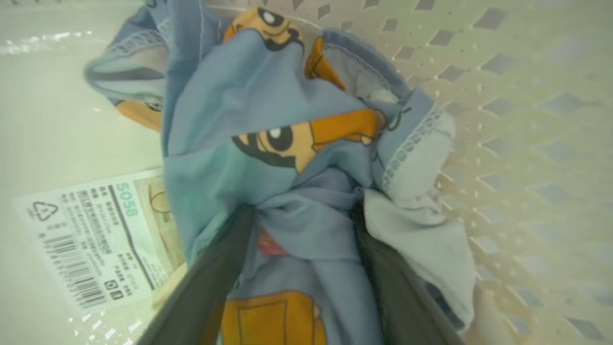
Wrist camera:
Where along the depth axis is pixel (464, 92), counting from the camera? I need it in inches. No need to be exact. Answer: It's roughly 5 in from the lens.
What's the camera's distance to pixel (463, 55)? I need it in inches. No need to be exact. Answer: Estimated at 5 in.
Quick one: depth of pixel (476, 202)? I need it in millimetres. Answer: 152 mm from the camera.
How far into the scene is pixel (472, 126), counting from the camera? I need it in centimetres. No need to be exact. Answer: That's 14 cm.
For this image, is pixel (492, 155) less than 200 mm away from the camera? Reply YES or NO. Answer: YES.
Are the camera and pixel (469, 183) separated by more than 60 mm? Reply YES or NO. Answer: YES.
